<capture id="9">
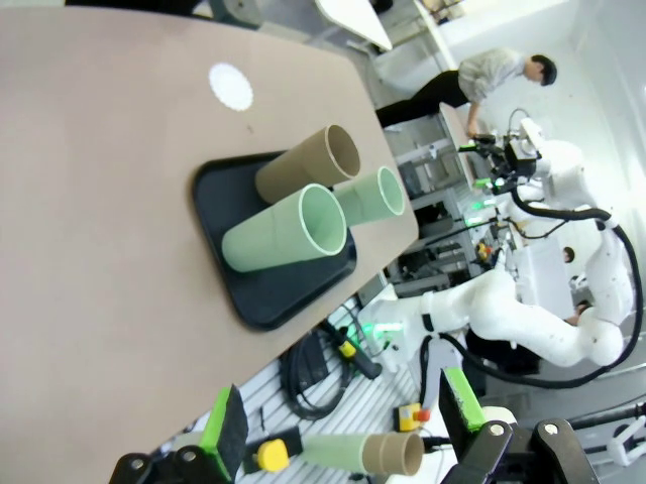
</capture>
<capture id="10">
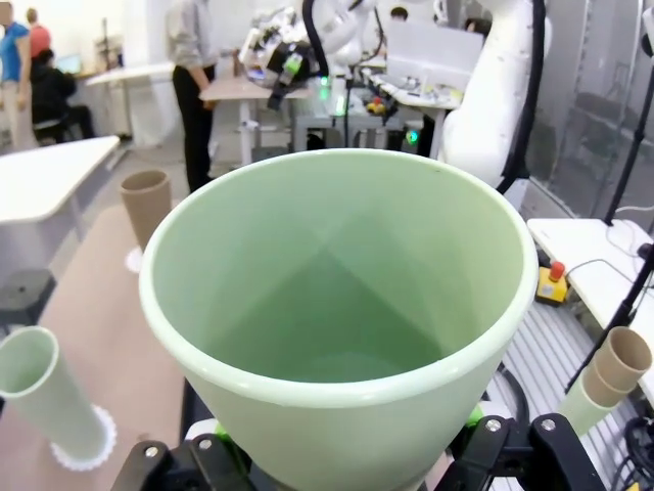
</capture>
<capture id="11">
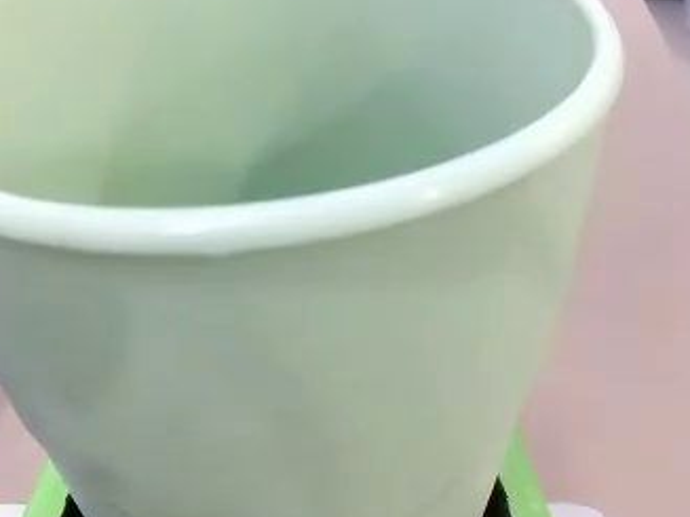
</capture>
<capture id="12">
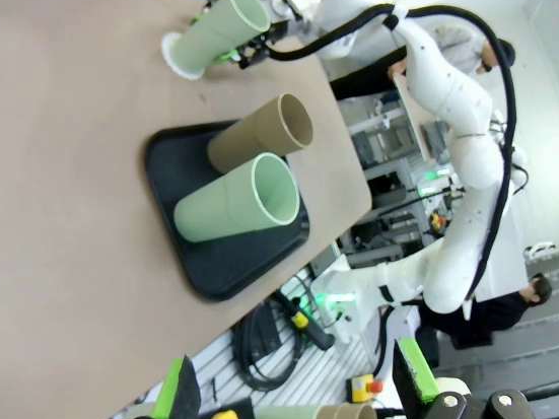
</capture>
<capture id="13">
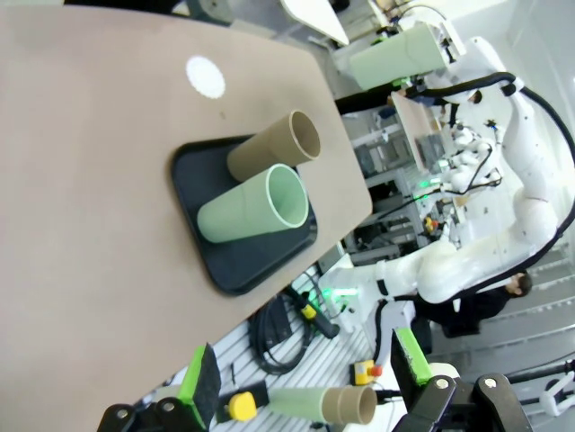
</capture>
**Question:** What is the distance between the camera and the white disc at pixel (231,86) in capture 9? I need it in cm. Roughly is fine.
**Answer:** 59 centimeters

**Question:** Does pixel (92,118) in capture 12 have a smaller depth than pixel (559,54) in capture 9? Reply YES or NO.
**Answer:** YES

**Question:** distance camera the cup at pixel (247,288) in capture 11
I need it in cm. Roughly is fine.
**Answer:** 6 centimeters

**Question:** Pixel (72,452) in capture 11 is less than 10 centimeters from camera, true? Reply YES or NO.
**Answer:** YES

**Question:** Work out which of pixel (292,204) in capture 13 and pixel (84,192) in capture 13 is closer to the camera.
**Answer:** pixel (84,192) in capture 13

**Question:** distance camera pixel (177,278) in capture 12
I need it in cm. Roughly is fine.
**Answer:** 48 centimeters

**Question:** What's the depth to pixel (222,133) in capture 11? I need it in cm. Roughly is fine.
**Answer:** 12 centimeters

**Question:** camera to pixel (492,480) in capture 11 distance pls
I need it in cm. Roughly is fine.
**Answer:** 10 centimeters

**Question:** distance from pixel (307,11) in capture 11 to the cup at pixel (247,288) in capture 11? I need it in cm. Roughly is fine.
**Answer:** 7 centimeters

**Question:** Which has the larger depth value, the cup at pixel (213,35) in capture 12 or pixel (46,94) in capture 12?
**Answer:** the cup at pixel (213,35) in capture 12

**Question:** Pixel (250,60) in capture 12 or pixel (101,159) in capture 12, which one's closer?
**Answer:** pixel (101,159) in capture 12

